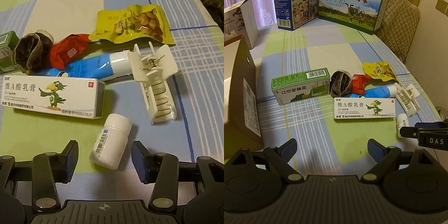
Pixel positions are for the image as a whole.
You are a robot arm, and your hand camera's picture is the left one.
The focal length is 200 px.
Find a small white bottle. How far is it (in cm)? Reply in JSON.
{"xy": [111, 142], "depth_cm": 16.3}
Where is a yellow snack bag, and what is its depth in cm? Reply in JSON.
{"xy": [135, 23], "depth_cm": 24.2}
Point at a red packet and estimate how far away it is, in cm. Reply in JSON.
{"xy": [68, 52], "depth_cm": 23.9}
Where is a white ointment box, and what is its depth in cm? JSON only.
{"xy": [53, 96], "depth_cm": 19.7}
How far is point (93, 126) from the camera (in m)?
0.204
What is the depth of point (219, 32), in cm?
23.0
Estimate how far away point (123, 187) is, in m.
0.167
